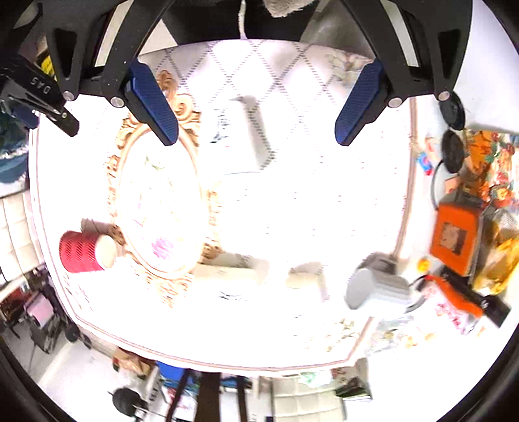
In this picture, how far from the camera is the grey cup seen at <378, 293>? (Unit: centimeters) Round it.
24 cm
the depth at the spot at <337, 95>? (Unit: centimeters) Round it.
25 cm
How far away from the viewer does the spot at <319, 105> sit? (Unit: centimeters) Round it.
25 cm
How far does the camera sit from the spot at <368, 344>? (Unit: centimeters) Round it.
35 cm
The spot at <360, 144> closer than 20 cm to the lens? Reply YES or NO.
NO
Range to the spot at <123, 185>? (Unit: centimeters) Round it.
27 cm
